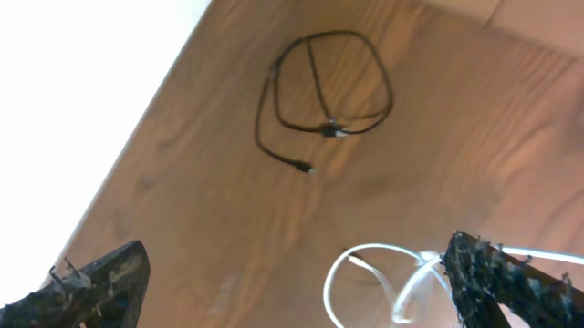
How far from the camera would you say the spot at (329, 101) is?

42.9cm

whats closer to the camera the spot at (439, 106) or the spot at (104, 117)

the spot at (439, 106)

which is nearer, the spot at (566, 144) or the spot at (60, 223)

the spot at (566, 144)

For this image, determine the depth of the spot at (104, 219).

52.9cm

Give the depth of the spot at (353, 251) relative to the camera.

38.9cm

